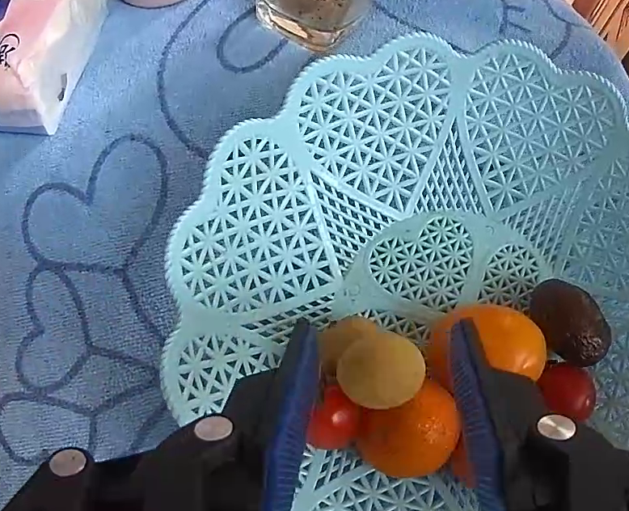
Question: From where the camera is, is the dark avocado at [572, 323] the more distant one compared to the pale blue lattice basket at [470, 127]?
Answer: No

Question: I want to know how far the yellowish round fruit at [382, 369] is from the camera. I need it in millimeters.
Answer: Approx. 153 millimeters

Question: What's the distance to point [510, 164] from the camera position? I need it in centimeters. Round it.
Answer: Approx. 20 centimeters

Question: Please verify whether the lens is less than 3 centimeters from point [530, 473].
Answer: No

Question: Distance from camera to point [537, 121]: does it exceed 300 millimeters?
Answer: No

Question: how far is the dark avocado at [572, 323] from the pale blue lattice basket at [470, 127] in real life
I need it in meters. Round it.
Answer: Approx. 0.09 meters

